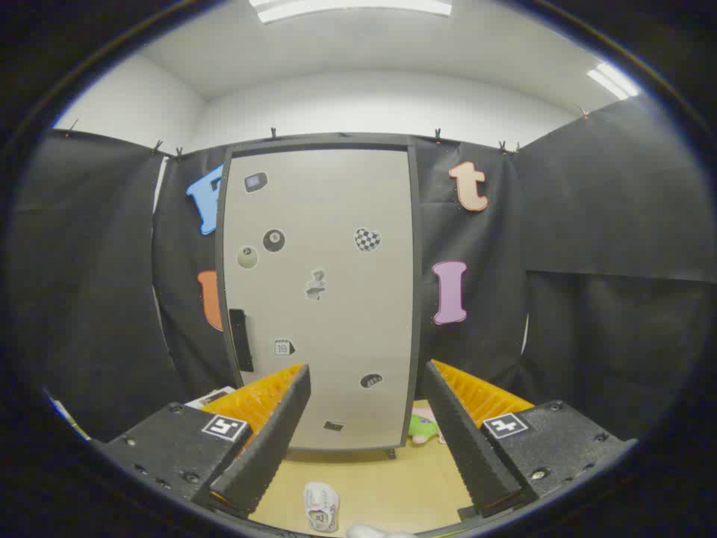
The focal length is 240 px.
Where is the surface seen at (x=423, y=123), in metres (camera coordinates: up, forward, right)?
(0.829, 0.979, 0.320)

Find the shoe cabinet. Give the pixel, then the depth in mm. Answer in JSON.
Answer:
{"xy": [319, 298], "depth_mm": 426}

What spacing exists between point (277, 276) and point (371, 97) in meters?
1.218

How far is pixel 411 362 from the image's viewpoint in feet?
1.465

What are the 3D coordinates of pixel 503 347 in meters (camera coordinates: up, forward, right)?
(-0.431, 0.992, 0.714)

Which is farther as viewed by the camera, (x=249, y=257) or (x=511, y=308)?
(x=511, y=308)

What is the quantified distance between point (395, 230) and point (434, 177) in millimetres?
692

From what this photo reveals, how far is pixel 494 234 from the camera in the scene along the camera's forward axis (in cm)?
97.0

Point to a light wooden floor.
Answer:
[389, 481]

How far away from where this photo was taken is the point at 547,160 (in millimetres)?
757

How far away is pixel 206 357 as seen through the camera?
0.879 m

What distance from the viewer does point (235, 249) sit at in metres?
0.409

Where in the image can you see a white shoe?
(320,505)

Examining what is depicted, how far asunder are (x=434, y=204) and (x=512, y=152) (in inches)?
24.59

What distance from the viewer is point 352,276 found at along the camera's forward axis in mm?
429

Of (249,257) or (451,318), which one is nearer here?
(249,257)

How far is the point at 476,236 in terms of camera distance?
3.150 ft

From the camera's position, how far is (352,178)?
1.372 ft

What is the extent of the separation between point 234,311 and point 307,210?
0.829 feet

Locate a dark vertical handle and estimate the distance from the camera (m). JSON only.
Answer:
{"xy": [239, 341], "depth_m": 0.407}
